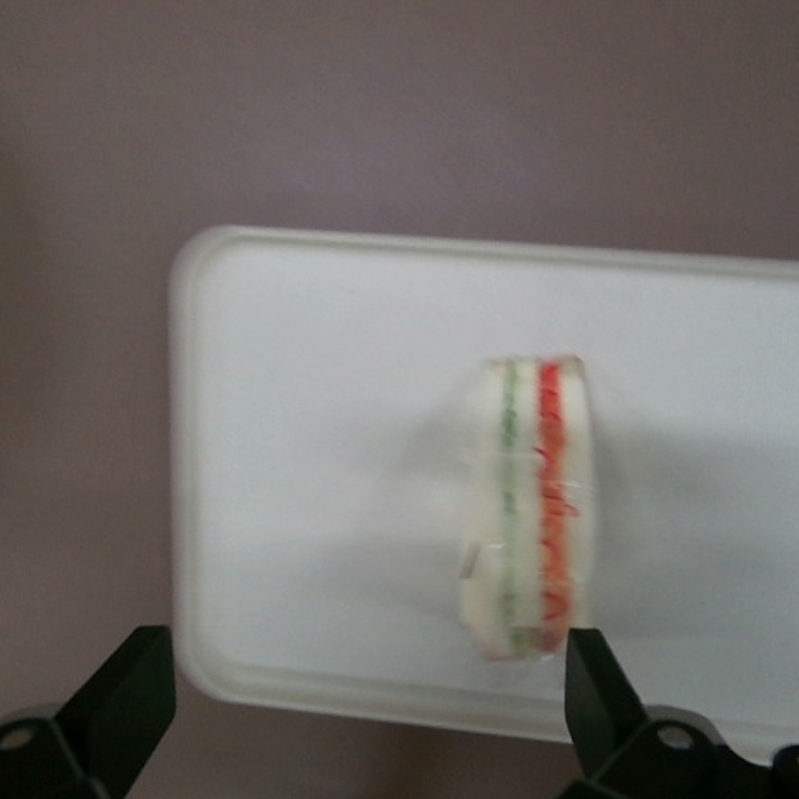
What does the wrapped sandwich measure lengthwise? 5.5 inches
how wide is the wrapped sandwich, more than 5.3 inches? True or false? false
